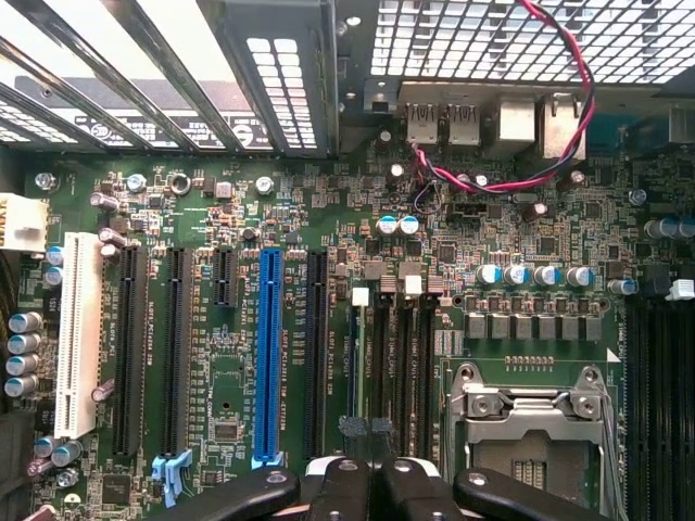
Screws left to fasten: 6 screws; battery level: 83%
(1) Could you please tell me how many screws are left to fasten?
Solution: 6 screws
(2) If you measured from the camera, how much farther would the surface at <61, 398> be than the surface at <468, 23>?
Solution: 50 mm
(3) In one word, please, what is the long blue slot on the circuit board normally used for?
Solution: Expansion
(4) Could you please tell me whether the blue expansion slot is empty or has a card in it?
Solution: The blue expansion slot is empty.
(5) Tell me the distance from the viewpoint to the processor socket at pixel <530, 417>.
Solution: 184 mm
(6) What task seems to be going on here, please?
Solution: Working on a computer's motherboard
(7) Which has the larger depth value, the surface at <264, 166> or the surface at <74, 115>?
Solution: the surface at <264, 166>
(8) how far apart the surface at <114, 56> and the processor socket at pixel <530, 417>
Solution: 200 mm
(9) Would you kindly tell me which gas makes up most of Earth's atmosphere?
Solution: Nitrogen
